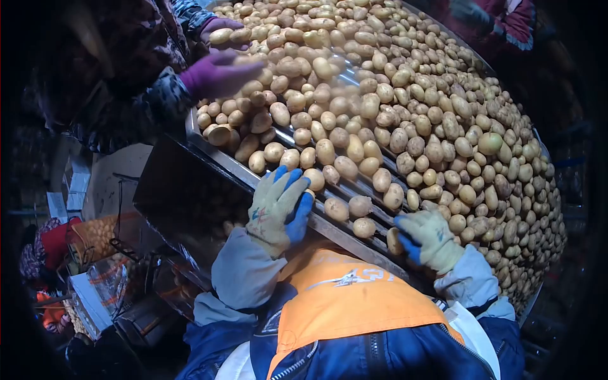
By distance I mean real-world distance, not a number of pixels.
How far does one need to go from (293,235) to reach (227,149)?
0.865 ft

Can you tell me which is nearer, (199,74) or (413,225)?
(199,74)

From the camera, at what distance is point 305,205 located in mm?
321

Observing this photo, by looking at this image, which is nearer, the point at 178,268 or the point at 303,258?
the point at 303,258

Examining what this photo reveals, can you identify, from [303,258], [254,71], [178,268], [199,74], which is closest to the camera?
[199,74]

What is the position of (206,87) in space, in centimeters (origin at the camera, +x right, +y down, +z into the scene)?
(-18.3, -18.6, 29.6)

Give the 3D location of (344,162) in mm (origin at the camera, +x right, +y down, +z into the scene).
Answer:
(86, -53, 415)

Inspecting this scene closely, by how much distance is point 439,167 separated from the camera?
1.363 feet

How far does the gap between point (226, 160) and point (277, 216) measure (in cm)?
20.5

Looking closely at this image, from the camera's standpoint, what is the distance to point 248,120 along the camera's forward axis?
434 mm

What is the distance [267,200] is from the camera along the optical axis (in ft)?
1.01

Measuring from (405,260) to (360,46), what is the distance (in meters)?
0.60

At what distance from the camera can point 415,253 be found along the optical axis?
31.8cm

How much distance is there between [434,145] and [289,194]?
1.168ft

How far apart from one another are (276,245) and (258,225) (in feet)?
0.14

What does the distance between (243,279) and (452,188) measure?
528 mm

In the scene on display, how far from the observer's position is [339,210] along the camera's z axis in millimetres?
415

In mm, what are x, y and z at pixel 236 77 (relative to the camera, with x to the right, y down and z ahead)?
(-127, -203, 305)

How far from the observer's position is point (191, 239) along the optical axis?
502 mm

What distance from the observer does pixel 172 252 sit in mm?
551

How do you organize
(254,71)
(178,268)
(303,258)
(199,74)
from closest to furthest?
(199,74) < (254,71) < (303,258) < (178,268)

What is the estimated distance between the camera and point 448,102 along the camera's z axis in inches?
13.98
